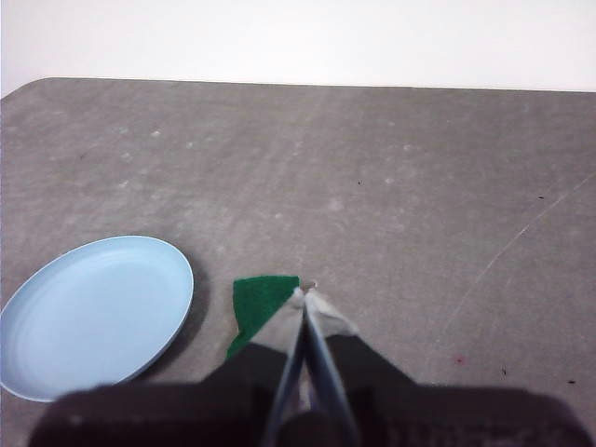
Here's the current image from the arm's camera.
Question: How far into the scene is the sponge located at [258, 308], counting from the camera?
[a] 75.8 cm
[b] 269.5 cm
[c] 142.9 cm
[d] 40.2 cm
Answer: d

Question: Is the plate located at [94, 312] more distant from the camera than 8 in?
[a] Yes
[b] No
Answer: a

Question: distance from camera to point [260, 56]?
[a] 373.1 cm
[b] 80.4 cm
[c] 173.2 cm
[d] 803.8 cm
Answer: b

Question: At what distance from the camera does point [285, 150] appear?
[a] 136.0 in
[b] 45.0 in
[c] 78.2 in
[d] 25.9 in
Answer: d

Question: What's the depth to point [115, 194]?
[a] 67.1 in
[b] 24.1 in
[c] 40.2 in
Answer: b

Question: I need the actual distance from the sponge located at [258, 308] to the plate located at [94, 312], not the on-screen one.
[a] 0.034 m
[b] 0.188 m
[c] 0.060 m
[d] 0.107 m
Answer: b

